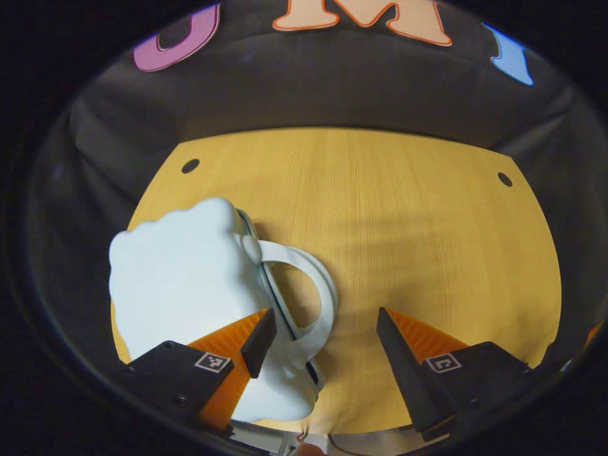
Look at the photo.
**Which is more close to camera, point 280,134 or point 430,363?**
point 430,363

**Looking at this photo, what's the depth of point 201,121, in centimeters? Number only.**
45.8

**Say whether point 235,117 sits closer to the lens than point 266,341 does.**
No.

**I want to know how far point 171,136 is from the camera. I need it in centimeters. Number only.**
49.8

